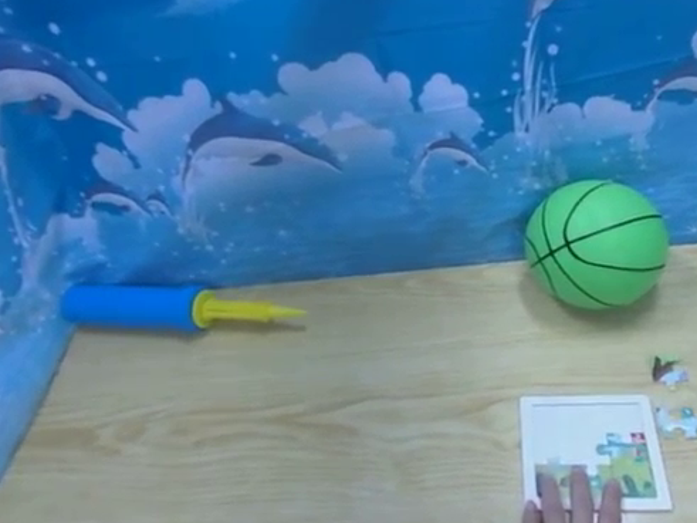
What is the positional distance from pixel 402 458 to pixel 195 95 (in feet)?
1.32

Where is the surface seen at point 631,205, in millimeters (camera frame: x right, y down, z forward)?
(254, -56, 579)

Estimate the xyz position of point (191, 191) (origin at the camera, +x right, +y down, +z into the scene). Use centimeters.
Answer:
(-15.4, -7.7, 68.7)

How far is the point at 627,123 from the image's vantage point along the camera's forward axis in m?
0.60

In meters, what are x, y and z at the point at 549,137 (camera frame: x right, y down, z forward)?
(0.191, -0.130, 0.619)

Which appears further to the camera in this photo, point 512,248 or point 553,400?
point 512,248

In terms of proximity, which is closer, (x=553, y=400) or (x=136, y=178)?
(x=553, y=400)

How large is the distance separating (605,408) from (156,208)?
0.49 metres

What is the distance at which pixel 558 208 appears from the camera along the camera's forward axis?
0.59m

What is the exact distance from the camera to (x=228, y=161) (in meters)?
0.66

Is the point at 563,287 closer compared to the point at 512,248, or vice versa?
the point at 563,287

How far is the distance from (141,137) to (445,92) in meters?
0.30

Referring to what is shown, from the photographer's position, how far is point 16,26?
2.044ft

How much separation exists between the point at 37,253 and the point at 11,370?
12.3 centimetres

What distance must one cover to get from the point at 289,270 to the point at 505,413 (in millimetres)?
303

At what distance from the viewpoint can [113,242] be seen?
2.517ft

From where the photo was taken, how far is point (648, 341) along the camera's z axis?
1.967ft

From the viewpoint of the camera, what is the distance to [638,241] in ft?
1.89

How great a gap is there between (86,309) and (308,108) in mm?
370

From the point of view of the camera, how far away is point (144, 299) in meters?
0.79

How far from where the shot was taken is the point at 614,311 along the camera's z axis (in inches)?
24.88
